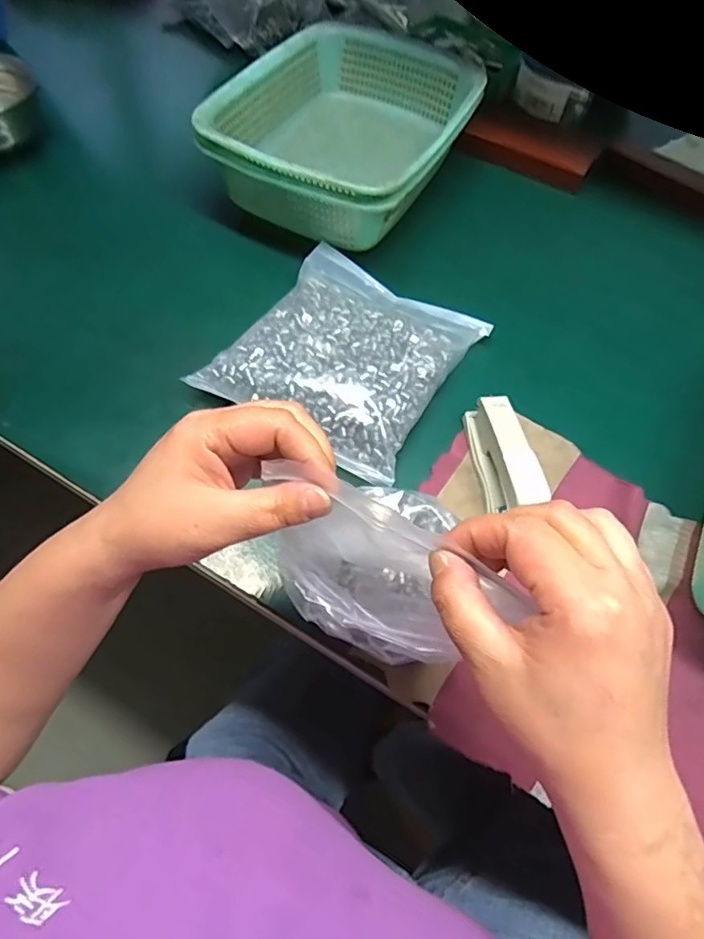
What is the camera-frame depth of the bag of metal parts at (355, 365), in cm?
47.8
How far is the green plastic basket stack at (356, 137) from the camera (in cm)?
59.1
